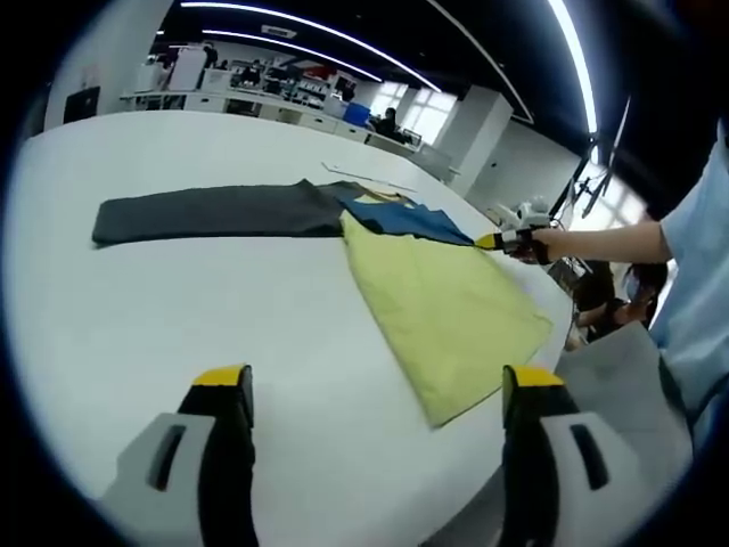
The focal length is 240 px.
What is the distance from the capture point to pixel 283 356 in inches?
5.67

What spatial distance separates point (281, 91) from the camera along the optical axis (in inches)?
154.63

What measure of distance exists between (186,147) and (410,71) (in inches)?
232.29

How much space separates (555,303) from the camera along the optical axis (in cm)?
50.7

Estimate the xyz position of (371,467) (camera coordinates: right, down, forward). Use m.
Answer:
(-0.002, 0.119, 0.106)

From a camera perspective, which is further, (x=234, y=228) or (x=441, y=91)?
(x=441, y=91)

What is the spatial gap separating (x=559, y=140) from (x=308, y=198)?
18.144 feet

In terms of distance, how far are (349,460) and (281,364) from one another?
75mm

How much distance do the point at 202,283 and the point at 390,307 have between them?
0.558 ft

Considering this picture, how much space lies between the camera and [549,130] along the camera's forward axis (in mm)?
3397

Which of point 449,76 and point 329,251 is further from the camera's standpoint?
point 449,76

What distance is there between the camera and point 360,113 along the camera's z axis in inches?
88.30

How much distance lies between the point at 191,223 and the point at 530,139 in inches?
224.78

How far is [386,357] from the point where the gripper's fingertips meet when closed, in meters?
0.062

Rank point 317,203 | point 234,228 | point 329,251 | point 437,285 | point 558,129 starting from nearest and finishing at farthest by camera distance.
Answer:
point 234,228 → point 329,251 → point 437,285 → point 317,203 → point 558,129

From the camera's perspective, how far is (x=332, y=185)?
0.421 meters

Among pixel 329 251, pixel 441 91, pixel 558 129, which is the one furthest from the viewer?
pixel 441 91

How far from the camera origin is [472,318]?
272 millimetres

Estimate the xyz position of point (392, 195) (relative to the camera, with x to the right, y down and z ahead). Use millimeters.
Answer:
(37, -164, 529)

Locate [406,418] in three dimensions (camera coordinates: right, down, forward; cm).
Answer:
(2.1, 10.5, 14.2)

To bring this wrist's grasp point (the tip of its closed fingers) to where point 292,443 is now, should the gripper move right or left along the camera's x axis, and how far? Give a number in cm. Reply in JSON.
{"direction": "left", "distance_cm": 4.4}

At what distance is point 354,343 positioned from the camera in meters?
0.179

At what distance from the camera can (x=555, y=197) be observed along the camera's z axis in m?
3.612

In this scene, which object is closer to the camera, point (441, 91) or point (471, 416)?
point (471, 416)

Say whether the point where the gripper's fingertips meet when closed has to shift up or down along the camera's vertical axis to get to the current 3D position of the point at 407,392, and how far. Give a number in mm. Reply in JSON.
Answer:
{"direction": "down", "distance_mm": 43}

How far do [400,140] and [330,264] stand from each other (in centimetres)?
303.7

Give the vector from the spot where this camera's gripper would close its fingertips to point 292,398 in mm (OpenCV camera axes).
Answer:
(-48, 29, 0)
